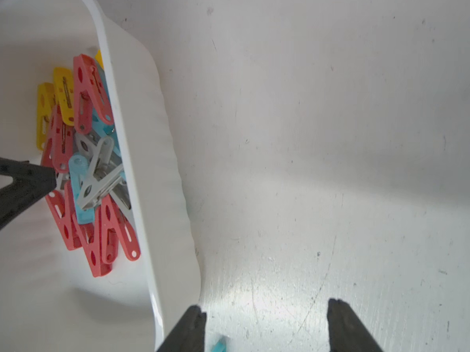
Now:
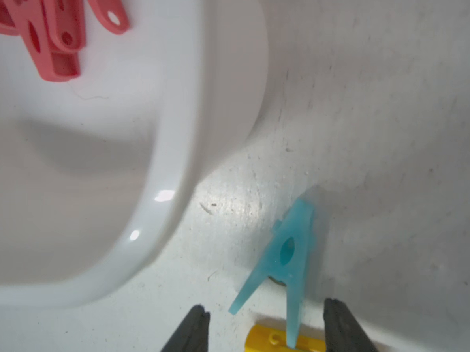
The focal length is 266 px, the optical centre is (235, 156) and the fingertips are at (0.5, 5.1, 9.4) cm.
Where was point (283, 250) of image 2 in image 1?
out of view
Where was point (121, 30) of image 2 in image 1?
[135, 258]
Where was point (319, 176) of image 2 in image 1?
[227, 331]
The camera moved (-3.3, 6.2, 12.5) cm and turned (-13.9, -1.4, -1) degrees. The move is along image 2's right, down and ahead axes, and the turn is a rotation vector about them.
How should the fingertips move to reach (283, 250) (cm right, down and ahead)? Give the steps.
In image 1: out of view, so can't triangulate
Depth by eye ≈ 9.3 cm
Right of the camera ≈ 1.7 cm
Down from the camera ≈ 3.1 cm
From the fingertips = (right, down, depth) − fingertips = (1.7, 3.1, 9.3) − (0.5, 5.1, 9.4) = (1.2, -2.0, -0.1) cm
If I closed now, would that point be between the fingertips? no
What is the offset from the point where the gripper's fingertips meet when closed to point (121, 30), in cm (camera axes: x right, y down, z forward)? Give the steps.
In image 1: (135, 258)
Lens distortion: small, but non-square pixels can throw off triangulation
Depth by eye ≈ 9.6 cm
Right of the camera ≈ -4.1 cm
Down from the camera ≈ -4.2 cm
From the fingertips = (right, down, depth) − fingertips = (-4.1, -4.2, 9.6) − (0.5, 5.1, 9.4) = (-4.6, -9.3, 0.2) cm
If I closed now, would that point be between the fingertips? no
